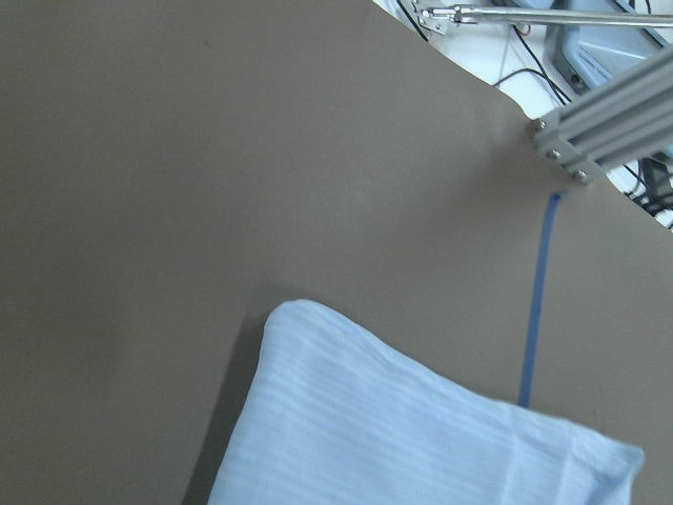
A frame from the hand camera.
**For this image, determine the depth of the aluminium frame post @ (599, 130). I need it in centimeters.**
about 36.5 cm

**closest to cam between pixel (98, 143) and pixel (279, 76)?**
pixel (98, 143)

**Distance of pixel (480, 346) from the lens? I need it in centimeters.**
about 31.7 cm

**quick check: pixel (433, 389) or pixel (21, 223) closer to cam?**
pixel (21, 223)

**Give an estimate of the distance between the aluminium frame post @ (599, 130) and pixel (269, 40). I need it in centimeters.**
about 25.0 cm

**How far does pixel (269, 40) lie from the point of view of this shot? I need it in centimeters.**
about 29.9 cm

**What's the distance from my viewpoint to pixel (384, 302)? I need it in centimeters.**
about 28.9 cm

